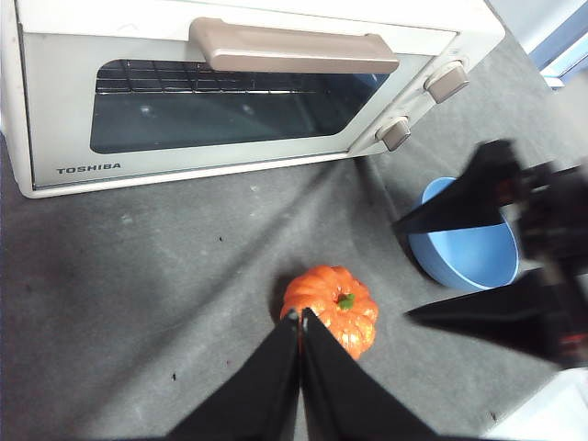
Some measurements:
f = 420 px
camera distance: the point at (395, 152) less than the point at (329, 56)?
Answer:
No.
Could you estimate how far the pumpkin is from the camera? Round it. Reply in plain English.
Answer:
Estimated at 34 cm.
